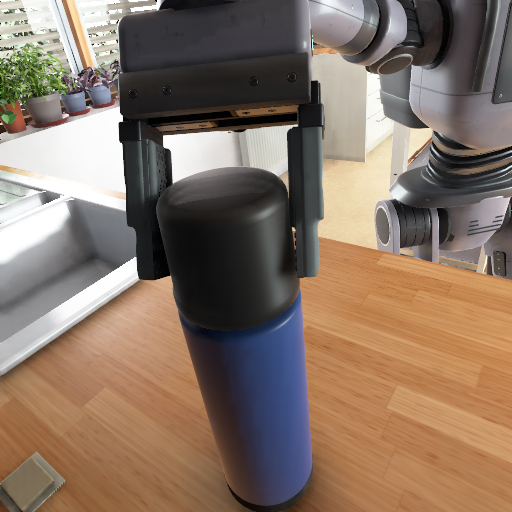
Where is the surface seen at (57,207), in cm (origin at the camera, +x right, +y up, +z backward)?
(-47.1, 11.5, -93.8)

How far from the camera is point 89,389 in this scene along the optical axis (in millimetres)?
459

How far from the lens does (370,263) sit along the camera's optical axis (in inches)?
23.73

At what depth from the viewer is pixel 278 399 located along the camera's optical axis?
244 millimetres

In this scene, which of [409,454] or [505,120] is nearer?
[409,454]

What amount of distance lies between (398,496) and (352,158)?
3.42m

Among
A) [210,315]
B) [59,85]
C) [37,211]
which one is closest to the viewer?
[210,315]

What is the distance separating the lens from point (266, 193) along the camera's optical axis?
7.47 inches

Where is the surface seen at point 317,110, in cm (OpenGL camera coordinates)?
(2.9, 7.0, -18.9)

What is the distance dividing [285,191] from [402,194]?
780 millimetres

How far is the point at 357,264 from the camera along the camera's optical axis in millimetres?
605

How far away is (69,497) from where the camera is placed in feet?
1.17

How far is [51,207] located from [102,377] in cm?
60.2

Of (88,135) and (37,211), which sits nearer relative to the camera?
(37,211)

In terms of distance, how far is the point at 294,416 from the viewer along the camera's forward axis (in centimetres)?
26.3

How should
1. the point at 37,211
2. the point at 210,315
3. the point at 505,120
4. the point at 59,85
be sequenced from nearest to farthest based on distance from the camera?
the point at 210,315 → the point at 505,120 → the point at 37,211 → the point at 59,85

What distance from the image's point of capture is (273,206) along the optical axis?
0.613 ft

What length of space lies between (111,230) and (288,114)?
30.84 inches

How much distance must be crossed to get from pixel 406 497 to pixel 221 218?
0.29m

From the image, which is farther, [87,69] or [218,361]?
[87,69]

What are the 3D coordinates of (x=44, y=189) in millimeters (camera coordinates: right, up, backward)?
(-551, 173, -1031)

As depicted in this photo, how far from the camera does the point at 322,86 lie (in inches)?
130.83

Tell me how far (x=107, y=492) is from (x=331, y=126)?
136.67 inches
